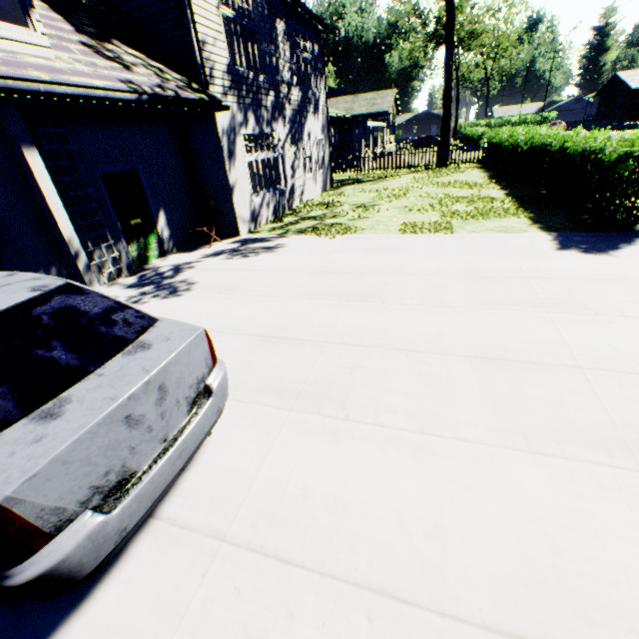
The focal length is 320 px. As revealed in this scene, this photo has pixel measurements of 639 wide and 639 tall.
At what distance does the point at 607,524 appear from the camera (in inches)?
81.8

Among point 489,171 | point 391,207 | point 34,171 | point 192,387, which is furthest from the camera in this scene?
point 489,171

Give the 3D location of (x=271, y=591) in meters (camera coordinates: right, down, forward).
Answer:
(-0.29, 1.65, 1.93)

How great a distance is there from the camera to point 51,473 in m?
1.57

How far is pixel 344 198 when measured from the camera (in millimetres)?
14562

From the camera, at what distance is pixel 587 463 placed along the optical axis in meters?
2.45

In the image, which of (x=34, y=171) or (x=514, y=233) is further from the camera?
(x=514, y=233)

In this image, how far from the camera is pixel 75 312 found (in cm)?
239

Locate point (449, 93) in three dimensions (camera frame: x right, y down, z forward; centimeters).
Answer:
(809, -1403, 1983)

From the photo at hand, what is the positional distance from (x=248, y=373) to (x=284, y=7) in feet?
45.9

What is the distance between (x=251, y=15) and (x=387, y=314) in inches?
418

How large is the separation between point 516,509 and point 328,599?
1.39 meters

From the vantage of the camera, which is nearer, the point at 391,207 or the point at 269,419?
the point at 269,419

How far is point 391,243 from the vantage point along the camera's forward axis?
25.8 feet

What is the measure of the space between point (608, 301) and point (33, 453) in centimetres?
630

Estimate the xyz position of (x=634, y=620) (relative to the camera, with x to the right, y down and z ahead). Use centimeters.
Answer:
(166, 158, 168)

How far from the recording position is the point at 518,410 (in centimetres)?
296

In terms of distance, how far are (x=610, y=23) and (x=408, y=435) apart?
415ft

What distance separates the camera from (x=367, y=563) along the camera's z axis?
201cm

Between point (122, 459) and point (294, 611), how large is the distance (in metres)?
1.33

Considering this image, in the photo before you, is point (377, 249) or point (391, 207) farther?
point (391, 207)

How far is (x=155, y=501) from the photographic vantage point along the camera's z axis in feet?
7.00

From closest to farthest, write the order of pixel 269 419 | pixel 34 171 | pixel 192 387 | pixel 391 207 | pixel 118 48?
1. pixel 192 387
2. pixel 269 419
3. pixel 34 171
4. pixel 118 48
5. pixel 391 207
